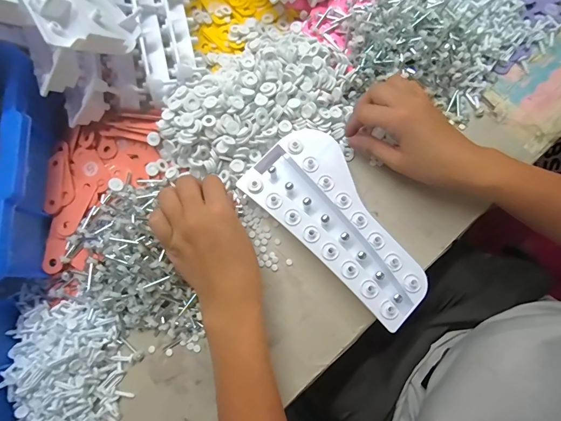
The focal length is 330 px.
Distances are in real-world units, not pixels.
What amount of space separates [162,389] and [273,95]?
1.152ft

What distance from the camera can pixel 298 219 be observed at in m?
0.360

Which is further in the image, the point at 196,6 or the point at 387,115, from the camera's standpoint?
the point at 196,6

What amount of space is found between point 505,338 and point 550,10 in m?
0.442

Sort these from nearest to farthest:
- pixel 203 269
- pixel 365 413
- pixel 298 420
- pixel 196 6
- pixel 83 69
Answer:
pixel 203 269, pixel 83 69, pixel 365 413, pixel 196 6, pixel 298 420

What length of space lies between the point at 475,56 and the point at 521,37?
0.266ft

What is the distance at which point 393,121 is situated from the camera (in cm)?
33.2

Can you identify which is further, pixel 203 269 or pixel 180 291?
pixel 180 291

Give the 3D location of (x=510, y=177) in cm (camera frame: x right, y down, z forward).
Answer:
(22.7, -3.2, 32.7)

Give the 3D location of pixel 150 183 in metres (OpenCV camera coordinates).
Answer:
(-0.150, -0.031, 0.383)

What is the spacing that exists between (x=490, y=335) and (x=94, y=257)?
0.447 metres

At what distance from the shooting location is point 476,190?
34.1cm

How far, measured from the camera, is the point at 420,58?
0.394 m

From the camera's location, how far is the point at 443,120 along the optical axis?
34.0 centimetres

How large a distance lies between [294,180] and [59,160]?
0.906 feet

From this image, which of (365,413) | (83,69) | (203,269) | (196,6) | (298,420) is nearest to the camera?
(203,269)

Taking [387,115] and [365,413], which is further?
[365,413]

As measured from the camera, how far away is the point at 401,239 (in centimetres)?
39.3

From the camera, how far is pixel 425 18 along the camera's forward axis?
391 mm

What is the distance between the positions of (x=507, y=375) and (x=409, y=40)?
0.371 meters

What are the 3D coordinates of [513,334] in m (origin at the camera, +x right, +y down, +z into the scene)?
(0.247, 0.131, 0.350)

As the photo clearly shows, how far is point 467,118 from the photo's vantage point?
41.4 centimetres

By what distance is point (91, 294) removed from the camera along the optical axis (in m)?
0.356
